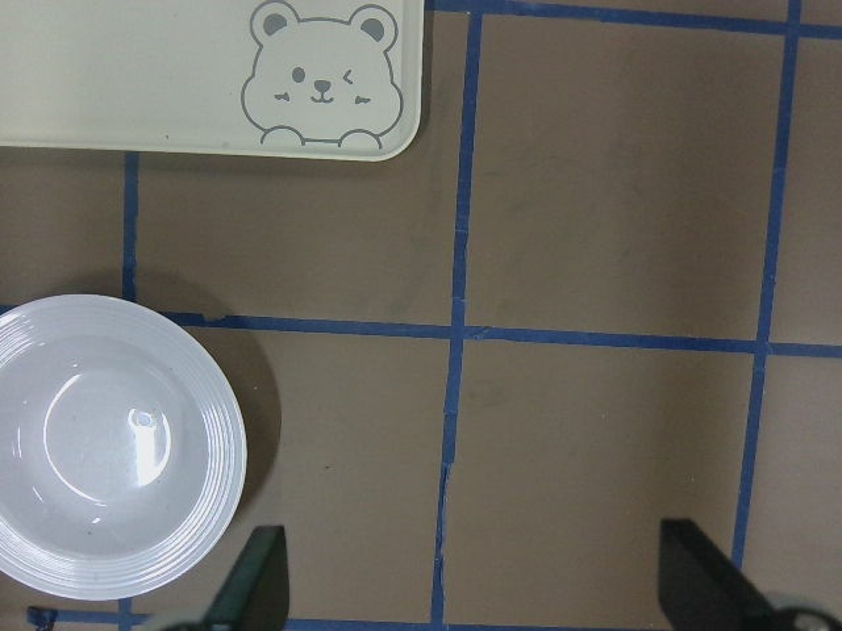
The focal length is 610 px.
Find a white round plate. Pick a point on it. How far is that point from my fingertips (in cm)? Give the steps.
Where the fingertips would meet: pixel (468, 535), depth ~ 16.0 cm
White round plate: pixel (113, 448), depth ~ 45.9 cm
Ahead = object depth - fingertip depth = 45.9 - 16.0 = 29.9 cm
Right of the fingertips ~ -24.5 cm
Down from the fingertips ~ 4.3 cm
Distance = sqrt(ahead**2 + right**2 + down**2) = sqrt(29.9**2 + (-24.5)**2 + 4.3**2) = 38.9 cm
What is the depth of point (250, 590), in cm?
11.7
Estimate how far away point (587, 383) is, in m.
0.47
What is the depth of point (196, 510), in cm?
44.7
